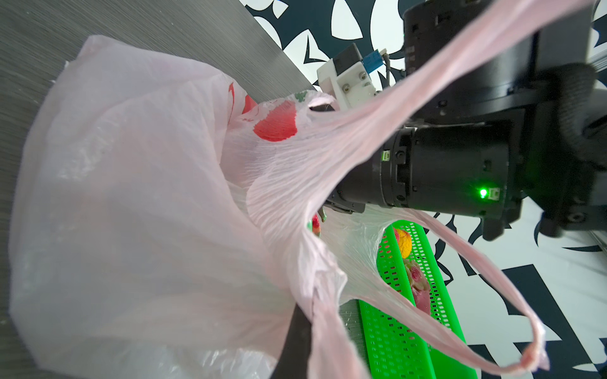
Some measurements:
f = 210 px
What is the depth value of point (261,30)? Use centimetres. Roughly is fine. Around 47 cm
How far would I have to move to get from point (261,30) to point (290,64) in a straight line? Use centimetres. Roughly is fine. Around 10 cm
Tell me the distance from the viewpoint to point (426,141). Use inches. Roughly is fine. Around 5 in
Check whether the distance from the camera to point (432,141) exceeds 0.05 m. Yes
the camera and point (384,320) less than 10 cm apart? No
